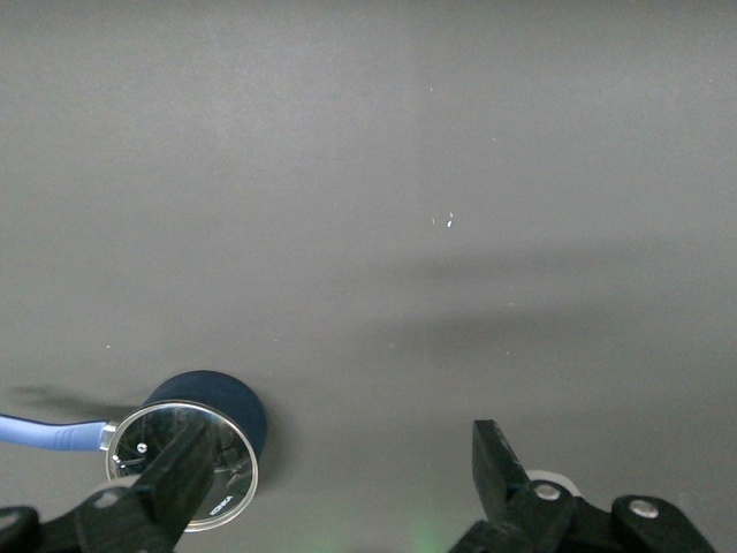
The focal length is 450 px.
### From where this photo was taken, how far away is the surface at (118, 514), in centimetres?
approximately 9.9 centimetres

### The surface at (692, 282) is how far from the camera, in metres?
approximately 0.543 metres

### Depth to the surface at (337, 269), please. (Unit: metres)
approximately 0.530 metres

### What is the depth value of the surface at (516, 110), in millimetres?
approximately 486 millimetres

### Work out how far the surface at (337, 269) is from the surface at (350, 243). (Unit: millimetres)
approximately 34 millimetres

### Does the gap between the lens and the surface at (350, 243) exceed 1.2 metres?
no

